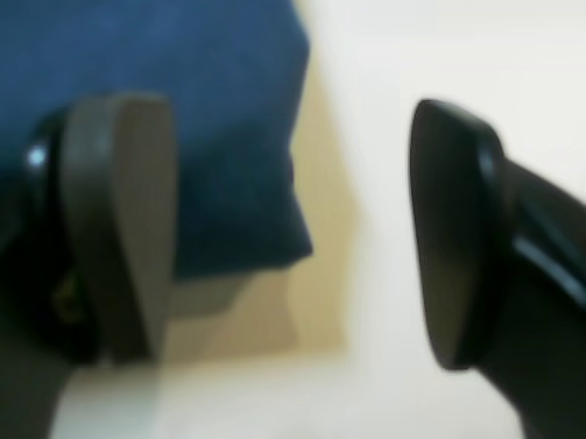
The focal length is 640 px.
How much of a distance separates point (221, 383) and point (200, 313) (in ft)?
0.072

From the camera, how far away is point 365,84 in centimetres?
21.8

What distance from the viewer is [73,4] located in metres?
0.183

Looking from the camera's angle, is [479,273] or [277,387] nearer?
[479,273]

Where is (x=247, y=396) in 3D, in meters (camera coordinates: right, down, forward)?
(-0.014, 0.053, 0.195)

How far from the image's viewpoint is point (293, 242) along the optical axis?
6.93 inches

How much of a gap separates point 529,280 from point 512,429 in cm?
14.3

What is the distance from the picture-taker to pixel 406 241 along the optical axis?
0.210m

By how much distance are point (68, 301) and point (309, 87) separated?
5.58 inches

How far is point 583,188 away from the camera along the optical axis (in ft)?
0.723

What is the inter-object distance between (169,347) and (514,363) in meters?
0.129

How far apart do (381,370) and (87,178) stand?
14.2 centimetres

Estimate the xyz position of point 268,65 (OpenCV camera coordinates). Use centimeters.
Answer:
(-0.7, -4.4, 18.1)

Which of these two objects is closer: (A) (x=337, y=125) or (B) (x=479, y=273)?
(B) (x=479, y=273)

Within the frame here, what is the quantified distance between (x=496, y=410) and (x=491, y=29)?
130 millimetres

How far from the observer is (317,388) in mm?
198

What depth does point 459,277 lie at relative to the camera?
0.091 meters

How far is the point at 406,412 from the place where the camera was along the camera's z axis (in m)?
0.200

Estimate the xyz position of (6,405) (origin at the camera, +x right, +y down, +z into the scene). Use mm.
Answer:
(-35, 23, 78)

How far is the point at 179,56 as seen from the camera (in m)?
0.178
